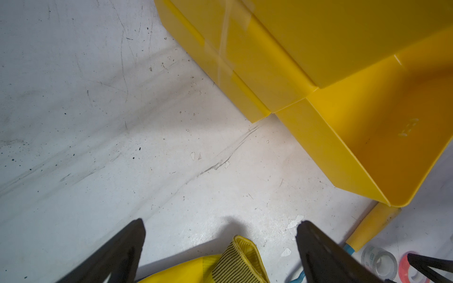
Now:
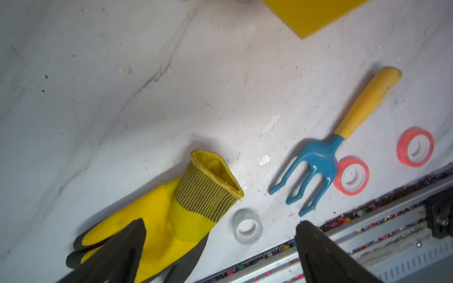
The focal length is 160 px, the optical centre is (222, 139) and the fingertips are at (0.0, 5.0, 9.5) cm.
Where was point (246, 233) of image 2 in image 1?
out of view
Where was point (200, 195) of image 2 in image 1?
[235, 280]
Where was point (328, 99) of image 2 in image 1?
[342, 212]
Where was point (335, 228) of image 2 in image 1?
out of view
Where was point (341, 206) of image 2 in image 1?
out of view
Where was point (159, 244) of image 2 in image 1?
out of view
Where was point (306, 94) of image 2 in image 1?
[325, 204]
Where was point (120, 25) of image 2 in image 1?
[202, 126]
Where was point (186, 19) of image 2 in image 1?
[247, 132]
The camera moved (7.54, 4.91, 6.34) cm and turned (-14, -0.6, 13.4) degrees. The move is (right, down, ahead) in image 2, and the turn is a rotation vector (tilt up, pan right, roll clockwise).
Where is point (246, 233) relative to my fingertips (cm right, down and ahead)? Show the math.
In image 1: out of view, so can't triangulate
Depth by eye ≈ 23.5 cm
Right of the camera ≈ 3.5 cm
Down from the camera ≈ 13.0 cm
Offset = (right, down, depth) − fingertips = (3.5, 13.0, 23.5) − (0.0, 5.0, 9.5) = (3.5, 8.0, 14.0) cm
Between the fingers? no
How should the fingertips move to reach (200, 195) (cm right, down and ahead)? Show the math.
In image 1: (235, 280)
Lens distortion: small
With the camera's turn undone = (235, 280) rotated by (14, 0.6, -13.4) degrees = (258, 217)
Shift in x = 258 − 200 = 58 px
Pixels from centre = 258 − 222 = 36 px
Depth = (focal length × move right − pixels from centre × move ahead) / shift = (160 × 7.54 − 36 × 6.34) / 58 = (1206.4 − 228.24) / 58 = 978.16 / 58 = 16.9 cm
Right of the camera ≈ -2.4 cm
Down from the camera ≈ 5.6 cm
Offset = (right, down, depth) − fingertips = (-2.4, 5.6, 16.9) − (0.0, 5.0, 9.5) = (-2.4, 0.6, 7.4) cm
Between the fingers? no
